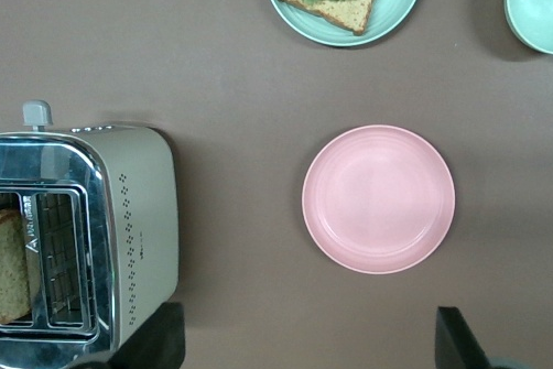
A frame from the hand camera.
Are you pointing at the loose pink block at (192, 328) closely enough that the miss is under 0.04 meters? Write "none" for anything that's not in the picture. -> none
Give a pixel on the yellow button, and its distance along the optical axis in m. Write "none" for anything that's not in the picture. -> none
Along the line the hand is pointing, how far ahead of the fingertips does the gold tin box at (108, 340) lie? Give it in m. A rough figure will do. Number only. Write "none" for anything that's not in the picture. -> none
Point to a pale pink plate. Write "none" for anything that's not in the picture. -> (379, 199)
